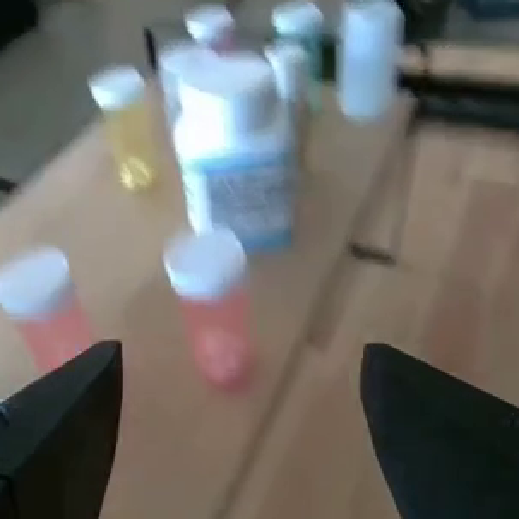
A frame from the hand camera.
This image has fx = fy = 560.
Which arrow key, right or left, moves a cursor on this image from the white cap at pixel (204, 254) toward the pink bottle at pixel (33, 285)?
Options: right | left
left
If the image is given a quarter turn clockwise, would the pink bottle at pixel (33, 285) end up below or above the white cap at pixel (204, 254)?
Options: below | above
above
